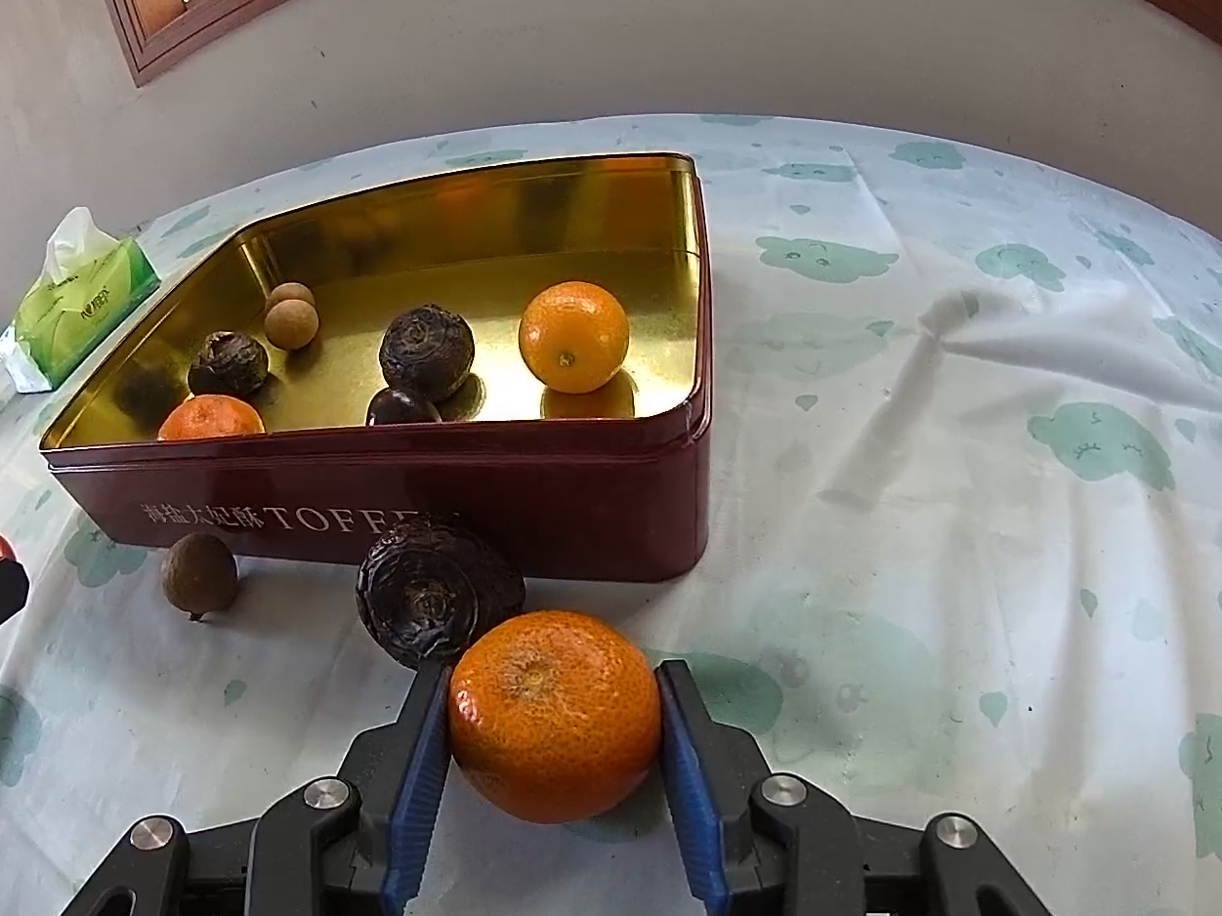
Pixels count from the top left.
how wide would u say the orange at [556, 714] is 3.7cm
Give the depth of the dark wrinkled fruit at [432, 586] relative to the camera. 12.6cm
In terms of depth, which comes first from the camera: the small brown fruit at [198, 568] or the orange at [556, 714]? The orange
